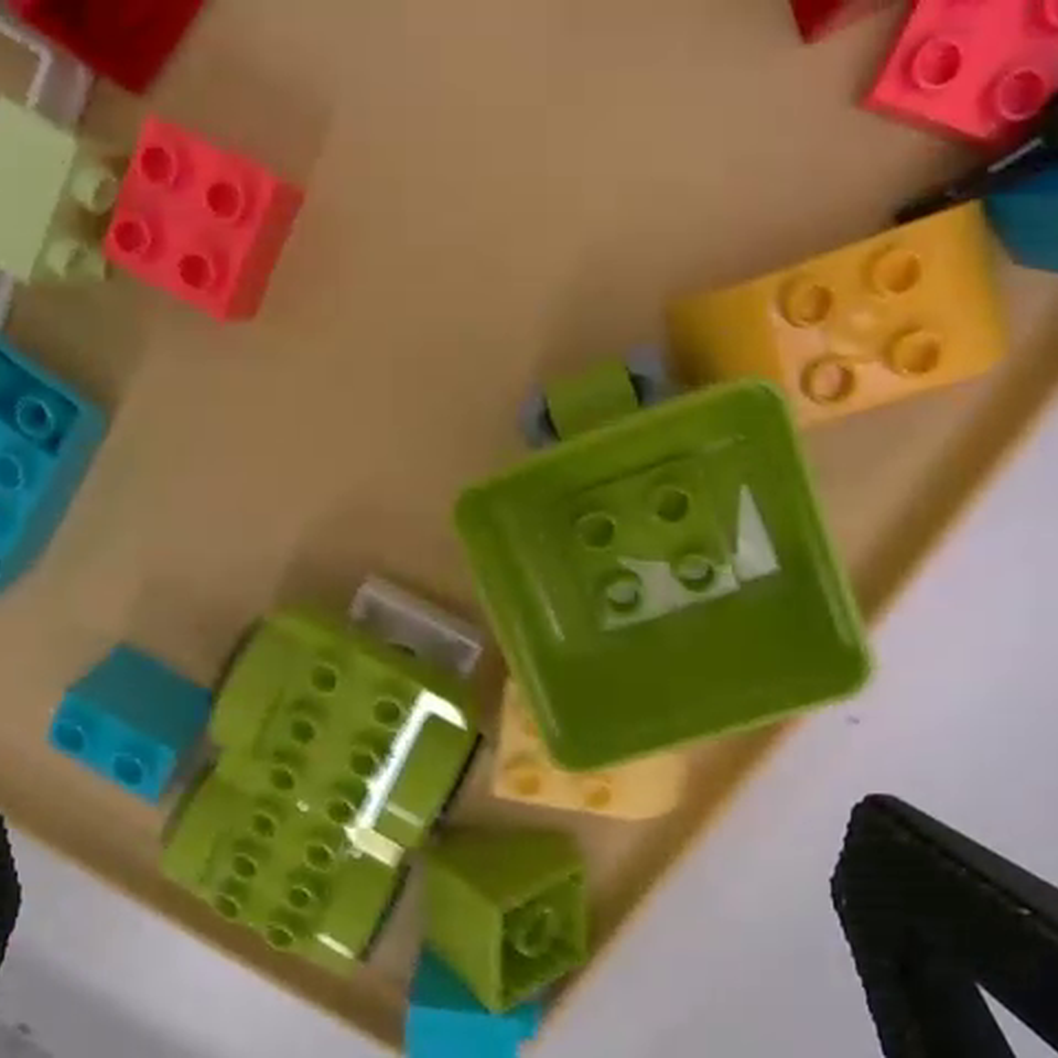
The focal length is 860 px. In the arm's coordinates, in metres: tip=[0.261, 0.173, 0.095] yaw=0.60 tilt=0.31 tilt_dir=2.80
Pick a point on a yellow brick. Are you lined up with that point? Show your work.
Yellow brick: at (847, 314)
Going straight down, the gripper lands at: (500, 630)
Offset right in the image ≈ 0.066 m
Offset up in the image ≈ 0.061 m
Image right, in the arm's axes = (cos(yaw), sin(yaw)) = (cos(0.60), sin(0.60)) = (0.825, 0.565)
Image up, in the arm's axes = (-sin(yaw), cos(yaw)) = (-0.565, 0.825)
Move = offset right × image right + offset up × image up = 0.066 × (0.825, 0.565) + 0.061 × (-0.565, 0.825) = (0.020, 0.088) m
New position = tip + move = (0.261, 0.173) + (0.020, 0.088) = (0.281, 0.261) m
Length of the move = √(0.020² + 0.088²) = 0.090 m
Lined up (within 0.02 m)? 0.090 ≥ 0.02, so no
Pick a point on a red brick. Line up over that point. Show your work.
Red brick: at (208, 223)
Going straight down, the gripper lands at: (500, 630)
Offset right in the image ≈ -0.066 m
Offset up in the image ≈ 0.082 m
Image right, in the arm's axes = (cos(yaw), sin(yaw)) = (cos(0.60), sin(0.60)) = (0.825, 0.565)
Image up, in the arm's axes = (-sin(yaw), cos(yaw)) = (-0.565, 0.825)
Move = offset right × image right + offset up × image up = -0.066 × (0.825, 0.565) + 0.082 × (-0.565, 0.825) = (-0.101, 0.030) m
New position = tip + move = (0.261, 0.173) + (-0.101, 0.030) = (0.160, 0.203) m
Length of the move = √((-0.101)² + 0.030²) = 0.105 m
Lined up to begin with (within 0.02 m)? 0.105 ≥ 0.02, so no
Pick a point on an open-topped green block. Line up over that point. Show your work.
Open-topped green block: at (657, 587)
Going straight down, the gripper lands at: (500, 630)
Offset right in the image ≈ 0.031 m
Offset up in the image ≈ 0.005 m
Image right, in the arm's axes = (cos(yaw), sin(yaw)) = (cos(0.60), sin(0.60)) = (0.825, 0.565)
Image up, in the arm's axes = (-sin(yaw), cos(yaw)) = (-0.565, 0.825)
Move = offset right × image right + offset up × image up = 0.031 × (0.825, 0.565) + 0.005 × (-0.565, 0.825) = (0.023, 0.022) m
New position = tip + move = (0.261, 0.173) + (0.023, 0.022) = (0.284, 0.195) m
Length of the move = √(0.023² + 0.022²) = 0.032 m
Lined up to begin with (within 0.02 m)? 0.032 ≥ 0.02, so no
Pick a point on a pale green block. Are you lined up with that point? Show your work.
Pale green block: at (29, 186)
Going straight down, the gripper lands at: (500, 630)
Offset right in the image ≈ -0.101 m
Offset up in the image ≈ 0.090 m
Image right, in the arm's axes = (cos(yaw), sin(yaw)) = (cos(0.60), sin(0.60)) = (0.825, 0.565)
Image up, in the arm's axes = (-sin(yaw), cos(yaw)) = (-0.565, 0.825)
Move = offset right × image right + offset up × image up = -0.101 × (0.825, 0.565) + 0.090 × (-0.565, 0.825) = (-0.134, 0.017) m
New position = tip + move = (0.261, 0.173) + (-0.134, 0.017) = (0.127, 0.190) m
Length of the move = √((-0.134)² + 0.017²) = 0.135 m
Lined up (within 0.02 m)? 0.135 ≥ 0.02, so no
